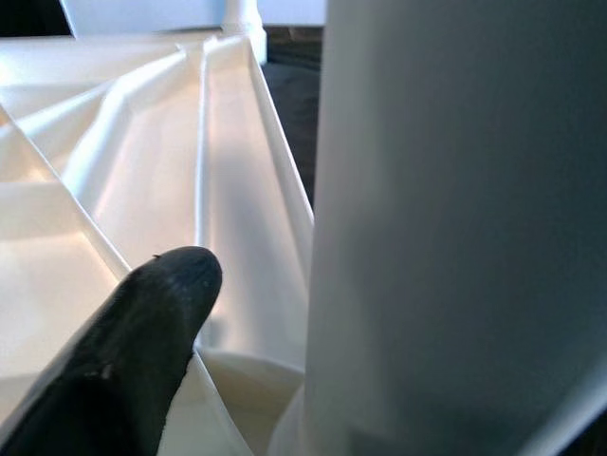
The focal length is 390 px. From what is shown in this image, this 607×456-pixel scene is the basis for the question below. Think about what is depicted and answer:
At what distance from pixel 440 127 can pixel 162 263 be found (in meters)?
0.062

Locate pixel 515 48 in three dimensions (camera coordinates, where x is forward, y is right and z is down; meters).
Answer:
(0.061, 0.034, -0.028)

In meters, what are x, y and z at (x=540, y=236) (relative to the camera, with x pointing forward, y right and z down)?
(0.065, 0.040, 0.002)

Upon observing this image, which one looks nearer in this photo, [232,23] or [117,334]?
[117,334]

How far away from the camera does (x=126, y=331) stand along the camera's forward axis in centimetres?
6.1

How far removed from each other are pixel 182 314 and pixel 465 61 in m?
0.070

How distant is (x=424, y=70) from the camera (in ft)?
0.243

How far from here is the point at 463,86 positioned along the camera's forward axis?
6.8 centimetres

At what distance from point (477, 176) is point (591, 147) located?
0.054ft

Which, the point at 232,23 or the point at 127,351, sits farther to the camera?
the point at 232,23

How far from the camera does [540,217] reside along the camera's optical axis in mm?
64

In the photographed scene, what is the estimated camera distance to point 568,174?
0.061 meters

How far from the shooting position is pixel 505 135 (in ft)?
0.211

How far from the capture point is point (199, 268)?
0.277 ft

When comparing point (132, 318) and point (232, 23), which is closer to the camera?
point (132, 318)

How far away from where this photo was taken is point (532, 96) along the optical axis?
61 mm

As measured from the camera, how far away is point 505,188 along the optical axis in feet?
0.216

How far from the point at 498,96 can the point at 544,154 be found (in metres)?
0.012

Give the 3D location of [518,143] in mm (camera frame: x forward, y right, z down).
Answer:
(63, 36, -13)
